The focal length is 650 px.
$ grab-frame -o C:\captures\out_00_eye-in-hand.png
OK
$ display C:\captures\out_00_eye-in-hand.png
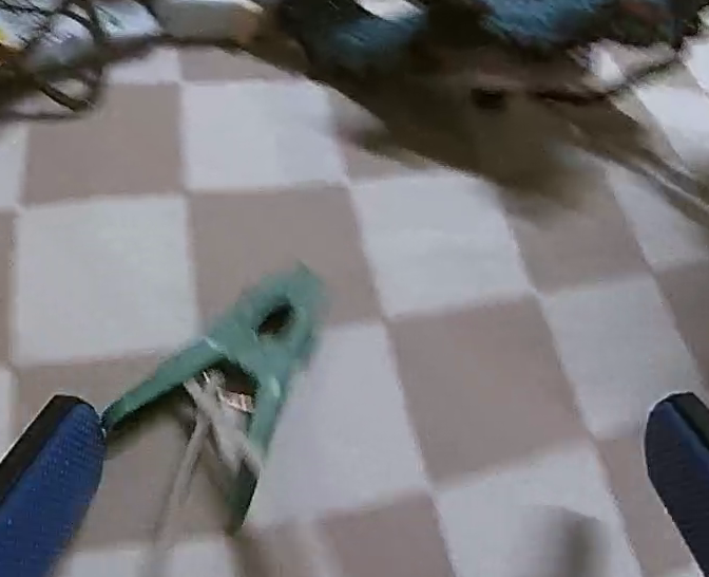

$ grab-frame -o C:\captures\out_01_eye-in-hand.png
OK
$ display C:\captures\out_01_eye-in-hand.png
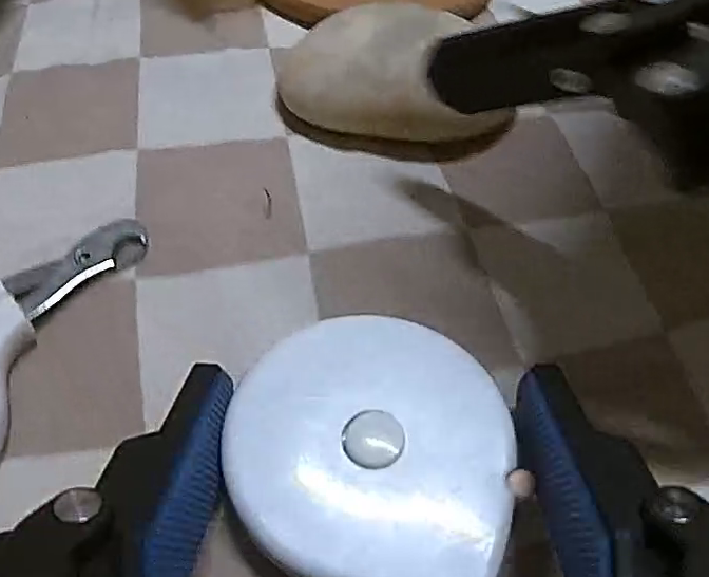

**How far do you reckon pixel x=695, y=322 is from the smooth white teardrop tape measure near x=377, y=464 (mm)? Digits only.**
93

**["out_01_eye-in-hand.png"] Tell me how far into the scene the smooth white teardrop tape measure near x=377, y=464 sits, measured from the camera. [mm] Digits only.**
106

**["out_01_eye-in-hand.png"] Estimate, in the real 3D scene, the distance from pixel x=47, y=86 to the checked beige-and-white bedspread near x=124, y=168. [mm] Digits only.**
42

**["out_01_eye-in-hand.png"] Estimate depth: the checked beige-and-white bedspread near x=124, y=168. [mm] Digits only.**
154

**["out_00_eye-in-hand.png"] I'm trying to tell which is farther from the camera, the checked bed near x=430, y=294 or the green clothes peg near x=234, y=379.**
checked bed

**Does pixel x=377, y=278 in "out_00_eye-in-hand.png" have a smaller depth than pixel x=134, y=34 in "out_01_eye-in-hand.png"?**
Yes

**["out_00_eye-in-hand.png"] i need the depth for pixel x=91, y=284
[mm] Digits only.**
131

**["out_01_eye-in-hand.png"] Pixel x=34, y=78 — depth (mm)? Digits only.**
166

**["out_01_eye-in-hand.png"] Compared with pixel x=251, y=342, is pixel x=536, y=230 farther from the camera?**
Yes

